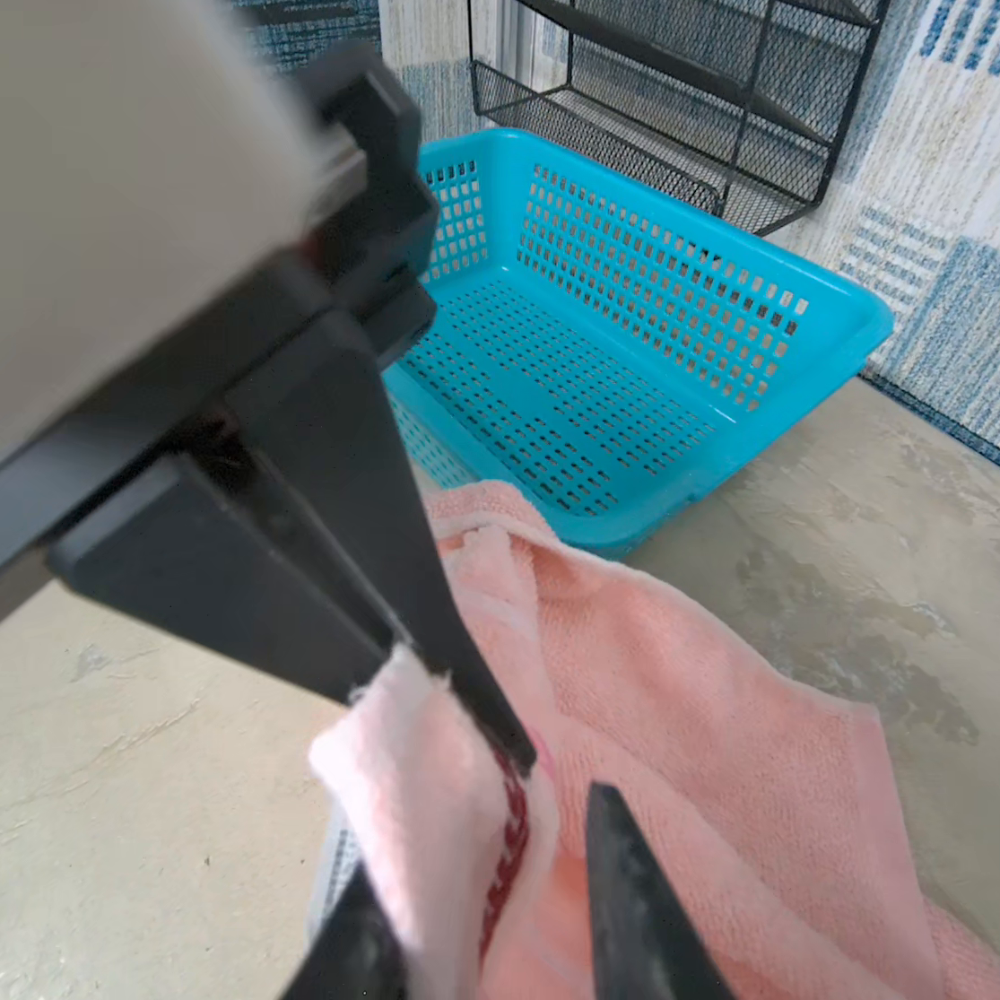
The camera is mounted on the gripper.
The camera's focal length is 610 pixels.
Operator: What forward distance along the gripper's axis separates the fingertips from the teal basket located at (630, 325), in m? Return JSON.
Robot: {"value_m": 0.395}
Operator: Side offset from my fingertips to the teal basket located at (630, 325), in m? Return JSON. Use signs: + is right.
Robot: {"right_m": 0.103}
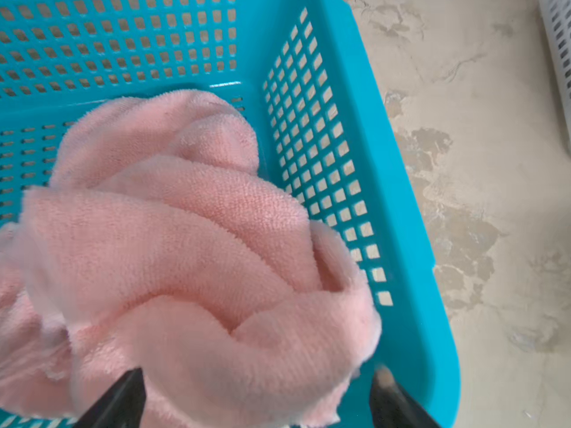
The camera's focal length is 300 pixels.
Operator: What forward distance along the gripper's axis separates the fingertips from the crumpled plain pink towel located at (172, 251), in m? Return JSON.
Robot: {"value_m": 0.055}
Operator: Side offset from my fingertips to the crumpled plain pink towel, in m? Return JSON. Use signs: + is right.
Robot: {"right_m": -0.040}
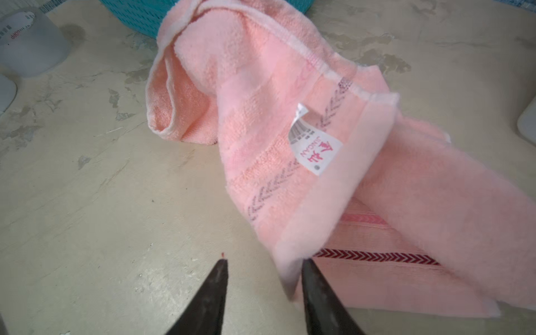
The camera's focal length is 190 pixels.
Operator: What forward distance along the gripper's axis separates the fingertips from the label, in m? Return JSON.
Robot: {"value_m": 0.045}
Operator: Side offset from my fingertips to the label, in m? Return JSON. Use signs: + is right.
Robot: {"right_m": 0.032}
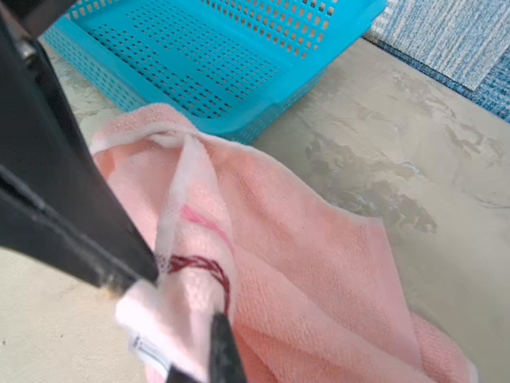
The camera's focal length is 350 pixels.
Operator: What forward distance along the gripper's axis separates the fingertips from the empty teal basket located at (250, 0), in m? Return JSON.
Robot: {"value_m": 0.400}
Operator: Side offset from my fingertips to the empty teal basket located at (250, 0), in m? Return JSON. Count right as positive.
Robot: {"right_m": 0.063}
